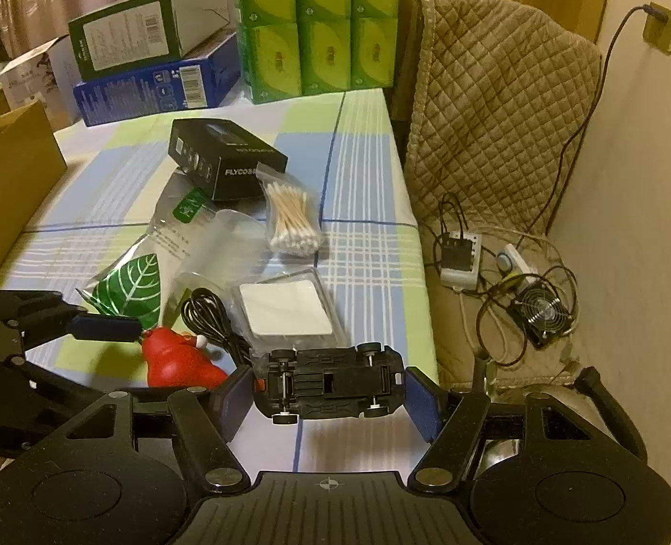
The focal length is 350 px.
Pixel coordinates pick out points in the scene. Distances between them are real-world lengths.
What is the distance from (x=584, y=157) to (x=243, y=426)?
83.7cm

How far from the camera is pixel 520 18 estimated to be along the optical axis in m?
0.475

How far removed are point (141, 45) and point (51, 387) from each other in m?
0.533

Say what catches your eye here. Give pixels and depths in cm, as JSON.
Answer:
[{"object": "checked desk", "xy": [363, 158], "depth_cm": 41.5}]

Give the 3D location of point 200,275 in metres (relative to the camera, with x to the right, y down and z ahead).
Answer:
(-0.108, 0.002, 0.273)

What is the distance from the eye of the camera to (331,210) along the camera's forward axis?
1.168 ft

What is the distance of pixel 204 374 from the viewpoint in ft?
0.666

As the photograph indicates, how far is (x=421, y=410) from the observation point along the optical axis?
0.346 feet

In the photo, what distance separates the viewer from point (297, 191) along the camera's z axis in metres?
0.331

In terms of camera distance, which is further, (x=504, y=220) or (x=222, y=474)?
(x=504, y=220)

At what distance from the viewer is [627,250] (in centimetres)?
51.9

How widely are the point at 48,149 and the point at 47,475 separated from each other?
0.543m

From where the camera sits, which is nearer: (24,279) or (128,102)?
(24,279)

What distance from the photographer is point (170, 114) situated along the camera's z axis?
19.99 inches

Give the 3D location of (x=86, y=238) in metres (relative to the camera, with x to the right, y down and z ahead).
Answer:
(-0.282, -0.042, 0.335)

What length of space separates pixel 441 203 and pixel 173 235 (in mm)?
621

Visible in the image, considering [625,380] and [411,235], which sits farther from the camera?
[625,380]

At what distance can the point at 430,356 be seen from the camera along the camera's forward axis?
0.833 ft
